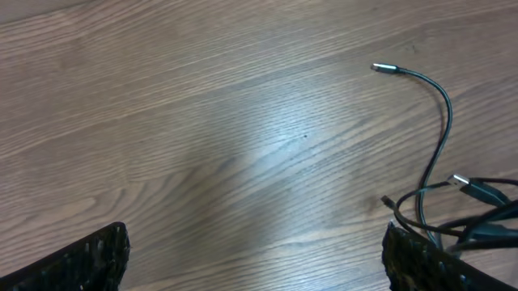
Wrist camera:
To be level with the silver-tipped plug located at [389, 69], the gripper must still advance 28.8 centimeters.
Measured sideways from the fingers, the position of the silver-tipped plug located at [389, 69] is 17.3 centimeters to the right.
